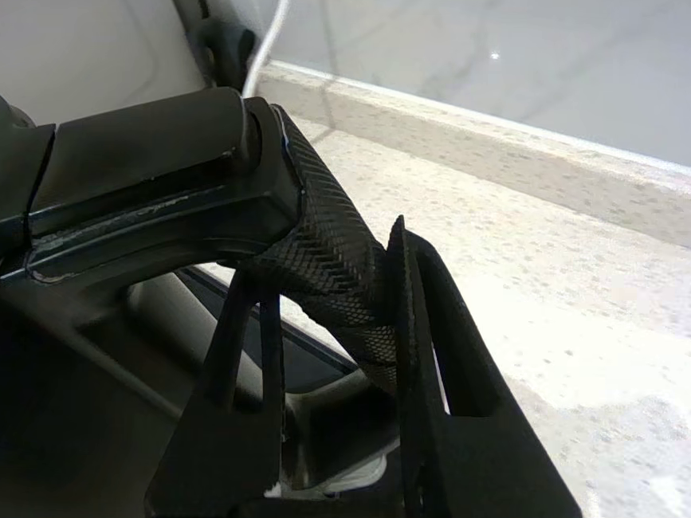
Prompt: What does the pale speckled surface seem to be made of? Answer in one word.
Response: Stone

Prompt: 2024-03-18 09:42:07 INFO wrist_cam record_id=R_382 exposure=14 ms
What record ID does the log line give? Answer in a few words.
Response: R_382

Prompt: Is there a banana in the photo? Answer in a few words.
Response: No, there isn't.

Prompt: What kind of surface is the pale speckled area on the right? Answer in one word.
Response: Countertop

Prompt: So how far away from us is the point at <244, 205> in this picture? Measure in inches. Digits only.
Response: 3.3

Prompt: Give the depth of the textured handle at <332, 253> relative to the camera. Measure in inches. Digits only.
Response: 3.9

